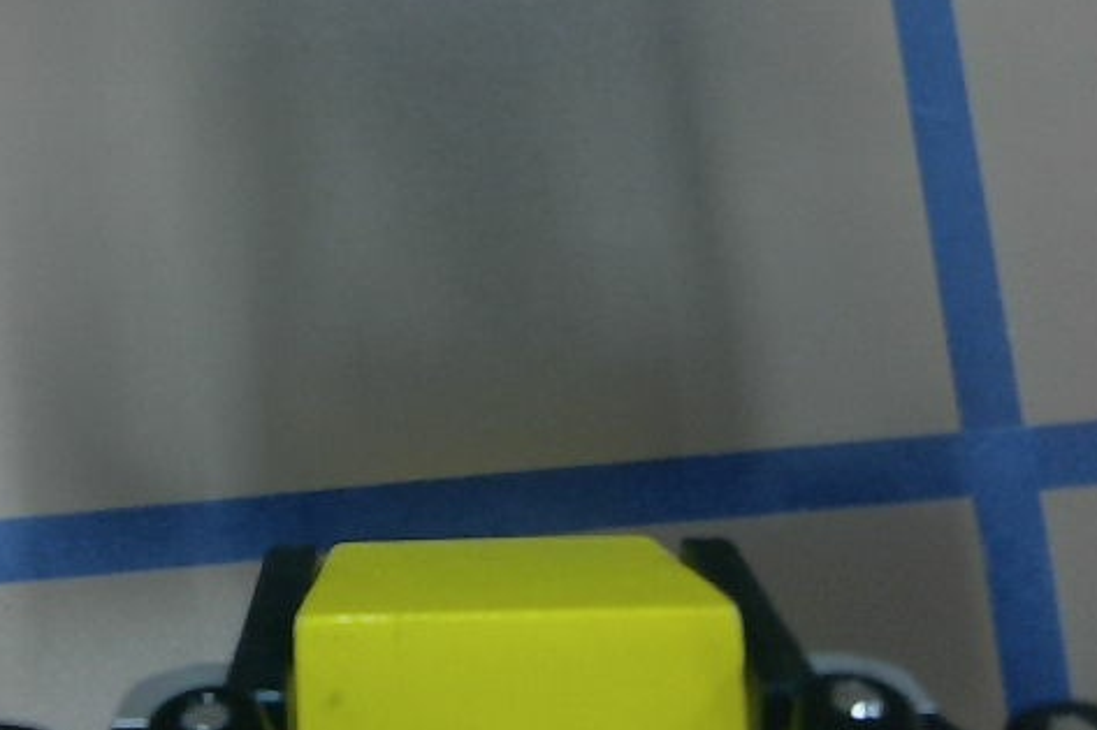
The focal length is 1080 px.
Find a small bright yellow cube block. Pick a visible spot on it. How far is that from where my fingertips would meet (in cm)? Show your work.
Where the fingertips would meet: pixel (497, 600), depth ~ 16.0 cm
Small bright yellow cube block: pixel (458, 652), depth ~ 12.3 cm
Forward = object depth - fingertip depth = 12.3 - 16.0 = -3.7 cm
Right of the fingertips ~ -0.7 cm
Down from the fingertips ~ -0.7 cm
Distance = sqrt(forward**2 + right**2 + down**2) = sqrt((-3.7)**2 + (-0.7)**2 + (-0.7)**2) = 3.8 cm
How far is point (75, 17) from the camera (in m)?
0.186
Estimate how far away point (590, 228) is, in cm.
17.7
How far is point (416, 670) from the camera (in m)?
0.123
